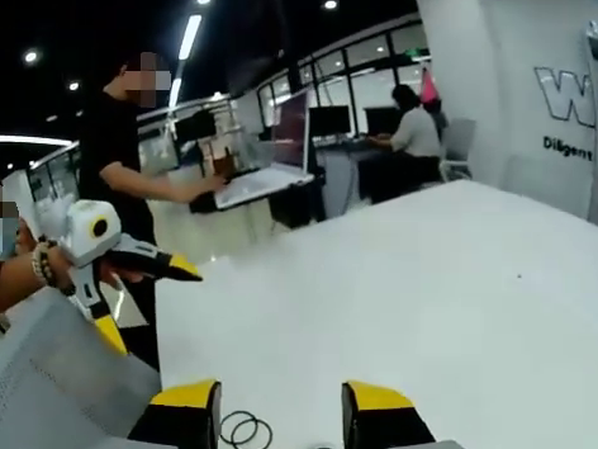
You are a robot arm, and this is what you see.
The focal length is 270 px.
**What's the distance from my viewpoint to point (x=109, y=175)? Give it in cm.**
68 cm.

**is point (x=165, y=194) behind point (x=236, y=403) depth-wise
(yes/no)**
Yes.

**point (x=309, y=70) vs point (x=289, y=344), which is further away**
That would be point (x=309, y=70).

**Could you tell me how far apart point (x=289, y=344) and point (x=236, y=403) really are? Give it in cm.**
About 11 cm apart.

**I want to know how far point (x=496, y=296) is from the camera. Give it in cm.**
I'd estimate 34 cm.

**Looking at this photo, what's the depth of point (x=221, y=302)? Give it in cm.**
Approximately 44 cm.

